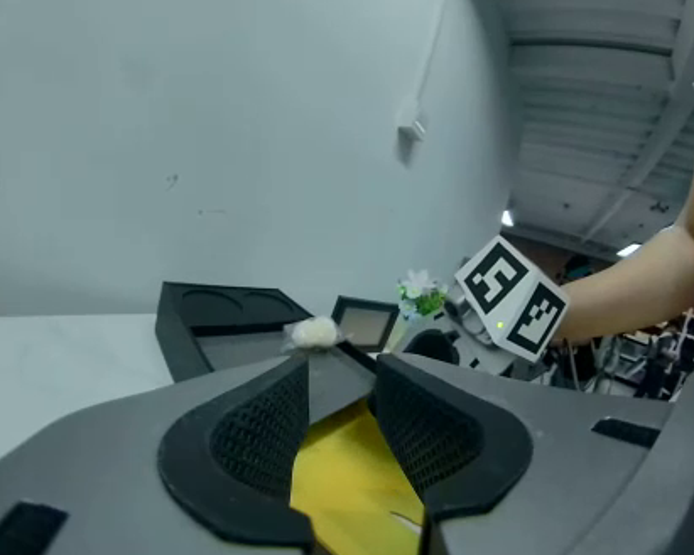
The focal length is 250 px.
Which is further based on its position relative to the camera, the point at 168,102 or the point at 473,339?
the point at 168,102

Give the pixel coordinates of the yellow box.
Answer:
(355, 476)

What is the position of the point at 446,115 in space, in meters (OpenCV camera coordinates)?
(0.381, -0.590, 0.796)

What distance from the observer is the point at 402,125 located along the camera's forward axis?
61.2 cm

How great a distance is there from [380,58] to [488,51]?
101.1 cm

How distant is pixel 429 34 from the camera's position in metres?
0.565

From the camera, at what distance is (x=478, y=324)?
0.219 metres

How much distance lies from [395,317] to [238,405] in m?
0.489

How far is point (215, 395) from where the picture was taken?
72 mm

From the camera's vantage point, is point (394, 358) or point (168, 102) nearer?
point (394, 358)

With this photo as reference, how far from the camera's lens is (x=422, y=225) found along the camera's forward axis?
937 mm

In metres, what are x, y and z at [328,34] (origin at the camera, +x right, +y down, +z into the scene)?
(-0.033, -0.478, 0.366)

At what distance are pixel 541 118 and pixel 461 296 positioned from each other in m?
2.812

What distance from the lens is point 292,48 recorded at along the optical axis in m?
0.336

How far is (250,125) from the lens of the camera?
0.357 meters

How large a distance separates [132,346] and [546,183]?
4.236m

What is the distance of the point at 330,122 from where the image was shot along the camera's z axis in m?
0.465

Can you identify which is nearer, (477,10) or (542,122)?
(477,10)
